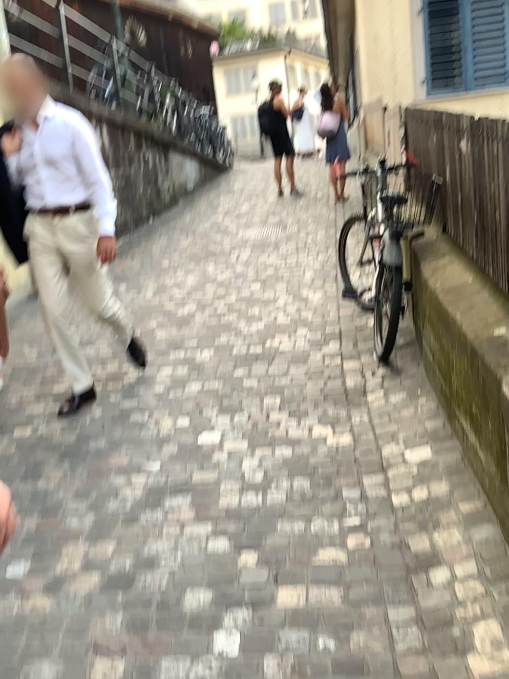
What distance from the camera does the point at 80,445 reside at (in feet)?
11.9

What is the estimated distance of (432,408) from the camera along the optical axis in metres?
3.58

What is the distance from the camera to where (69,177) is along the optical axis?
3.85 meters

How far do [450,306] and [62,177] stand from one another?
78.0 inches

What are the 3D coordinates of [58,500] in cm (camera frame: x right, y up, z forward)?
(-77, -64, 312)

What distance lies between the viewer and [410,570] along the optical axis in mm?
2425

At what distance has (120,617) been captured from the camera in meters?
2.36

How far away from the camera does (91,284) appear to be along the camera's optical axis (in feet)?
13.2

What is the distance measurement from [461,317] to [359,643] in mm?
1295

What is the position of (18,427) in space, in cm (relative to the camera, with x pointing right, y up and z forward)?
(-116, -43, 390)

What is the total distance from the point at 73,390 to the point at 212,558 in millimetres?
1760

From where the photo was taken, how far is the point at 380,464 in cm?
314

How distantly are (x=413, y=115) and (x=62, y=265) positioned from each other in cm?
228

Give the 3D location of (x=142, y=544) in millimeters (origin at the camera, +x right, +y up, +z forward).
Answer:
(-390, -717, 2747)

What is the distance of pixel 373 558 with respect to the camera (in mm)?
2519

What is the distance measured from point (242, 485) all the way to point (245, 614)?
83 centimetres

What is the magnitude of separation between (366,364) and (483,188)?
1557mm

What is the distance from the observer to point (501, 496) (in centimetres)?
236
